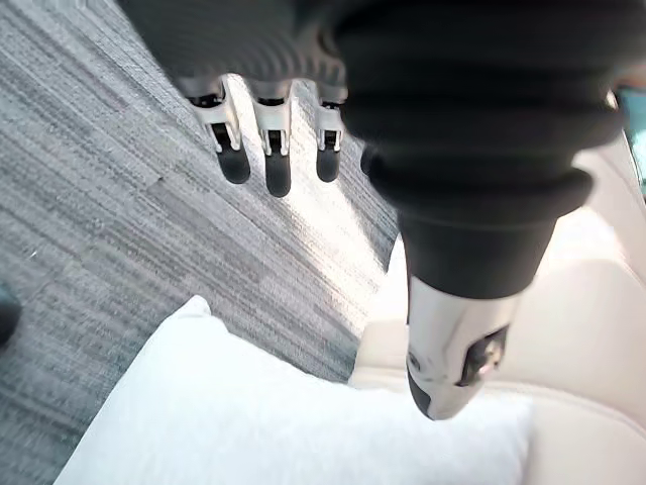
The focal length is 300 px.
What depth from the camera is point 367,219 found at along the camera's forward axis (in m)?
0.666

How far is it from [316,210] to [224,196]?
17.6 centimetres

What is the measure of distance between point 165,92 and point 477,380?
1.748ft

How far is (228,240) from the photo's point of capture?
1.500 feet

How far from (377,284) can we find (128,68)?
21.25 inches

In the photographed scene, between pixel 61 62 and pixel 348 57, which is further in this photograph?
pixel 61 62

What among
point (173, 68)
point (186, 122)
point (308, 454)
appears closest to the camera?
point (173, 68)

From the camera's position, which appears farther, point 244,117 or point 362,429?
point 244,117

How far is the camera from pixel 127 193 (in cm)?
38.9

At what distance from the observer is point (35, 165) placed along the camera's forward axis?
13.41 inches

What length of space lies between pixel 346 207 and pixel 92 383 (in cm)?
48.3

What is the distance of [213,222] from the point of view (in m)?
0.448

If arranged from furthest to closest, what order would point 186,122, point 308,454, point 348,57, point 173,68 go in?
point 186,122, point 308,454, point 173,68, point 348,57

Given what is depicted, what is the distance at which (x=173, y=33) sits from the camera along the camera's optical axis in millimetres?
64

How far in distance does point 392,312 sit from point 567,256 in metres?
0.279

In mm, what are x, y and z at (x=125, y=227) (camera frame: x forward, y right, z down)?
(379, -254, -28)

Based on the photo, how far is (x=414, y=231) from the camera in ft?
0.206

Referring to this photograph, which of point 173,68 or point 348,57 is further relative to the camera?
point 173,68

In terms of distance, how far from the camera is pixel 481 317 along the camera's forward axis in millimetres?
66

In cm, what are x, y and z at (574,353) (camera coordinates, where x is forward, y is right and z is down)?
(28.4, 22.9, 9.6)

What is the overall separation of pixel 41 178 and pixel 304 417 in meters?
0.384

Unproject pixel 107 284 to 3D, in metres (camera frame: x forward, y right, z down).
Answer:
(0.354, -0.259, 0.039)

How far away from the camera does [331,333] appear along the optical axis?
53.3 centimetres
